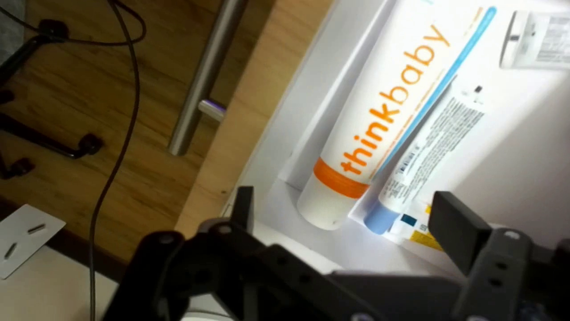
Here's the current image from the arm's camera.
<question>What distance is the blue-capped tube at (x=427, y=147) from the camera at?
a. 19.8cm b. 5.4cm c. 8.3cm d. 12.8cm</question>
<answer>a.</answer>
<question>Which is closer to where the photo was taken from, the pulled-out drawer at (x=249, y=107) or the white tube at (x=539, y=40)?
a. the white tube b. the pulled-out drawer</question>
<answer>b.</answer>
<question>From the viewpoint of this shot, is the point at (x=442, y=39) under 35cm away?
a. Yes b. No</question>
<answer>a.</answer>
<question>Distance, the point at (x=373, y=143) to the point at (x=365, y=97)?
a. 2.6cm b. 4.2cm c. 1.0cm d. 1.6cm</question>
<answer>a.</answer>
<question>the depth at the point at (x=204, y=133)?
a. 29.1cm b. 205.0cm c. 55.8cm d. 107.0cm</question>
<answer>d.</answer>
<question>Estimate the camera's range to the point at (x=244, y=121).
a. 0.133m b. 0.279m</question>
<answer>a.</answer>
